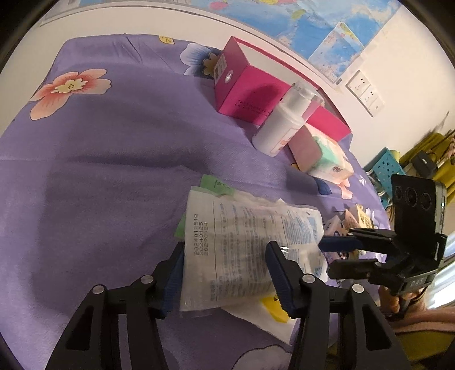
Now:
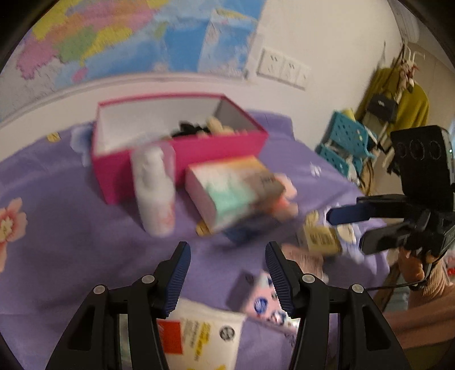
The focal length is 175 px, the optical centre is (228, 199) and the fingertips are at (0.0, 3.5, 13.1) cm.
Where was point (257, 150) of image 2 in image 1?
[338, 139]
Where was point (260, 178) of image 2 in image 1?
[342, 156]
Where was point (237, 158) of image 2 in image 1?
[326, 135]
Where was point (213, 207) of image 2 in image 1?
[320, 152]
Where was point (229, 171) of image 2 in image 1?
[326, 138]
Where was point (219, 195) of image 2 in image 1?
[324, 147]
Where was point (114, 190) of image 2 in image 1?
[237, 101]
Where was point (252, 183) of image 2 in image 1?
[339, 155]
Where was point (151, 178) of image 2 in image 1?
[302, 104]
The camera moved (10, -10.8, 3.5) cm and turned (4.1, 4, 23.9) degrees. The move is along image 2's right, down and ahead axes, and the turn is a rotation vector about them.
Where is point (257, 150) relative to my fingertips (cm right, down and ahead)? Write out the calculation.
Match in image 1: (338, 139)
Lens distortion: too large to triangulate
Estimated depth: about 31.6 cm
Right of the camera: about 5.5 cm
Down from the camera: about -9.1 cm
Offset = (right, down, depth) - fingertips = (5.5, -9.1, 31.6) - (0.0, 3.5, 13.1) = (5.5, -12.6, 18.5) cm
Would closing now pinch that exact spot? no
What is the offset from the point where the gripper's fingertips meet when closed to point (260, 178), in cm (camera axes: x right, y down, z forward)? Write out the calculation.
Match in image 1: (342, 156)
Lens distortion: too large to triangulate
Estimated depth: about 25.9 cm
Right of the camera: about 4.9 cm
Down from the camera: about -3.1 cm
Offset = (right, down, depth) - fingertips = (4.9, -3.1, 25.9) - (0.0, 3.5, 13.1) = (4.9, -6.6, 12.8) cm
Would closing now pinch that exact spot? no
